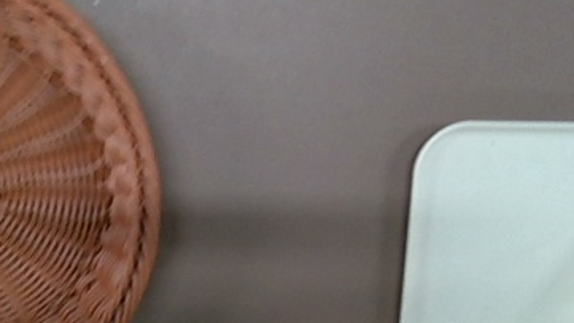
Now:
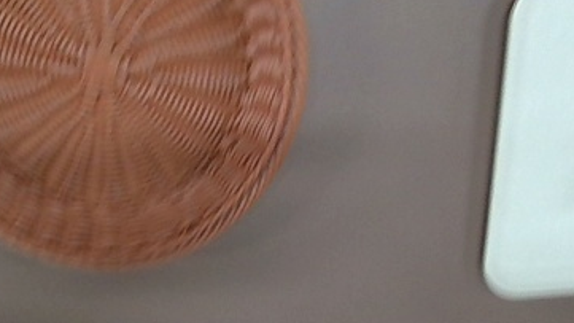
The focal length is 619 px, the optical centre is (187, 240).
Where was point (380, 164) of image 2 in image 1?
[267, 320]
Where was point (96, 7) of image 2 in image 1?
out of view
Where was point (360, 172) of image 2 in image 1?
out of view
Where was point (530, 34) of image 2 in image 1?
[439, 188]
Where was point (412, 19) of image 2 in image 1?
[303, 162]
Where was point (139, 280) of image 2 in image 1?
out of view
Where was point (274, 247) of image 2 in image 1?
out of view
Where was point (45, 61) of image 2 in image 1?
out of view
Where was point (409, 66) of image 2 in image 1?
[300, 212]
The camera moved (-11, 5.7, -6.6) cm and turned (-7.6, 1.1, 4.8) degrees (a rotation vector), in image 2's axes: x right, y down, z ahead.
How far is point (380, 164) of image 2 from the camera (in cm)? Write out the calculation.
Same point in image 1: (267, 320)
Lens distortion: small
With the camera's turn undone = (267, 320) rotated by (7.6, -1.1, -4.8) degrees = (257, 231)
Shift in x = 257 - 380 = -123 px
Pixels from centre = 257 - 187 = 70 px
Depth = (focal length * move right - pixels from centre * move ahead) / shift = (619 * (-11) - 70 * (-6.6)) / (-123) = (-6809 - (-462)) / (-123) = -6347 / (-123) = 51.6 cm
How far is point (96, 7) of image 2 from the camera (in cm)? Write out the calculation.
Same point in image 1: out of view, so can't triangulate
Depth by eye: about 45.2 cm
